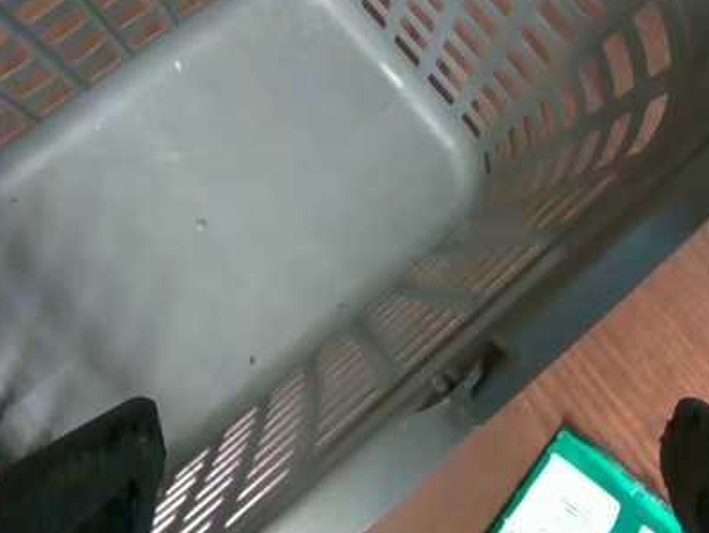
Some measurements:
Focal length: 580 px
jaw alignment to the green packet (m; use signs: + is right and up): [0.119, -0.284]
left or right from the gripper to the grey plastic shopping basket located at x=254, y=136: left
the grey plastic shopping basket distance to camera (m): 0.416
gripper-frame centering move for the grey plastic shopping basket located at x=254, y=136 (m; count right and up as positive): [-0.112, -0.055]
